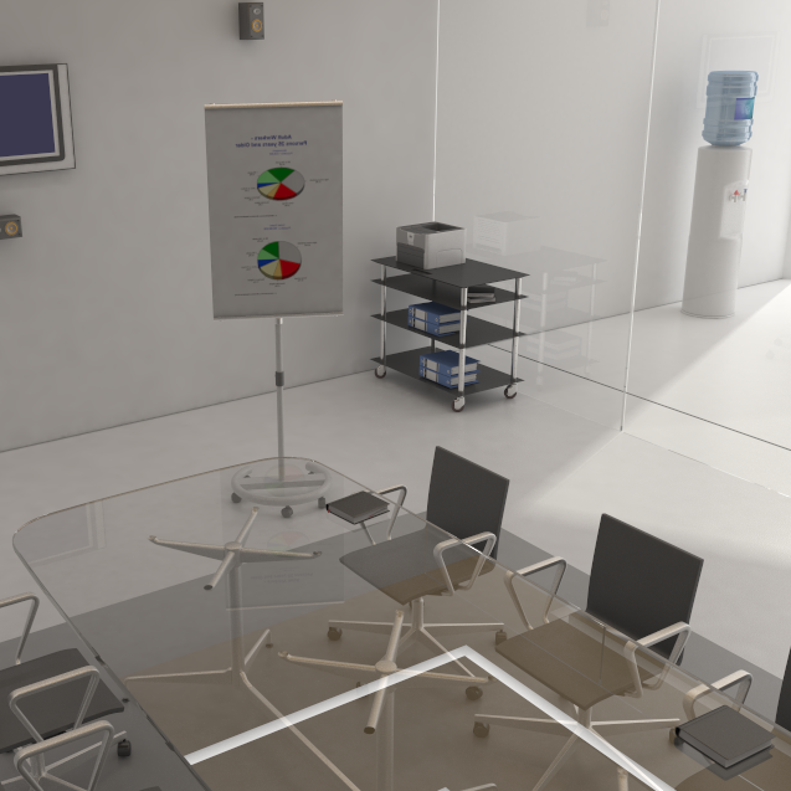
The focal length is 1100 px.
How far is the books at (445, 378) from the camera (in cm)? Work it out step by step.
Edges: (420, 376), (477, 378)
Physical span: about 38.0 cm
Span in the image = sqrt((477 - 420)^2 + (378 - 376)^2) = 57 px
Distance from the camera = focal length * physical span / span in the image = 1100 * 38.0 / 57 = 733.3 cm
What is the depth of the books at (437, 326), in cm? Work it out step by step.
Edges: (409, 324), (460, 328)
Physical span: about 34.6 cm
Span in the image = sqrt((460 - 409)^2 + (328 - 324)^2) = 51 px
Distance from the camera = focal length * physical span / span in the image = 1100 * 34.6 / 51 = 746.3 cm
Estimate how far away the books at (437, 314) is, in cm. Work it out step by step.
Edges: (408, 307), (459, 320)
Physical span: about 35.2 cm
Span in the image = sqrt((459 - 408)^2 + (320 - 307)^2) = 53 px
Distance from the camera = focal length * physical span / span in the image = 1100 * 35.2 / 53 = 730.6 cm
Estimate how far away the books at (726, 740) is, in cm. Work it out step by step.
Edges: (677, 729), (773, 736)
Physical span: about 24.6 cm
Span in the image = sqrt((773 - 677)^2 + (736 - 729)^2) = 96 px
Distance from the camera = focal length * physical span / span in the image = 1100 * 24.6 / 96 = 281.9 cm
